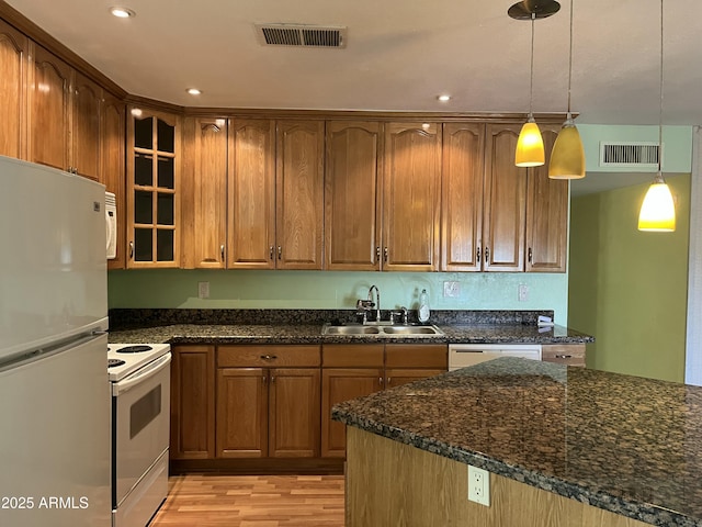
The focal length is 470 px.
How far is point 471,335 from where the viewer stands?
3.11 m

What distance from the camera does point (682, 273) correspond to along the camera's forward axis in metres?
3.81

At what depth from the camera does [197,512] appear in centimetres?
267

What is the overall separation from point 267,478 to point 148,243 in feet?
5.66

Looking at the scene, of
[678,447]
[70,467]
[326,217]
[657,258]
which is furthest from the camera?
[657,258]

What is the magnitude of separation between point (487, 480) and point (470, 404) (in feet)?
1.21

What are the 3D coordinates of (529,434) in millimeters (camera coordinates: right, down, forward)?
(500, 478, 1332)

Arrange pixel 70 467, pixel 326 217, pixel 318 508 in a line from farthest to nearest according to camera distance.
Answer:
1. pixel 326 217
2. pixel 318 508
3. pixel 70 467

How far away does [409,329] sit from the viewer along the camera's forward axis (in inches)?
134

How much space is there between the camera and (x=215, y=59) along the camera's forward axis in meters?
2.46

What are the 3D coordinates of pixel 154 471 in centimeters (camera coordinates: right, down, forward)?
(-107, 113, 259)

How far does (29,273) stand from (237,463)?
7.19 feet

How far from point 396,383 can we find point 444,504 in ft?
5.67

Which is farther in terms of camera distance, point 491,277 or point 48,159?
point 491,277

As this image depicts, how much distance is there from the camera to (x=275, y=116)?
330cm

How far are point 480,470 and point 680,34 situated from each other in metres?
2.09

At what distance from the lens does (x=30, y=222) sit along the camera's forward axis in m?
1.38

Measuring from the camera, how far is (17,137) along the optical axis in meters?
2.06

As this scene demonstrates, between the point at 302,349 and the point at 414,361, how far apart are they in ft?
2.38

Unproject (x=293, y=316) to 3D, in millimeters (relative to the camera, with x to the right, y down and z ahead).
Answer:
(-437, 403, 3602)

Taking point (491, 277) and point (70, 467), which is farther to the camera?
point (491, 277)

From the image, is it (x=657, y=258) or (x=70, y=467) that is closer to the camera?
(x=70, y=467)

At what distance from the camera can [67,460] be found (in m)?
1.57
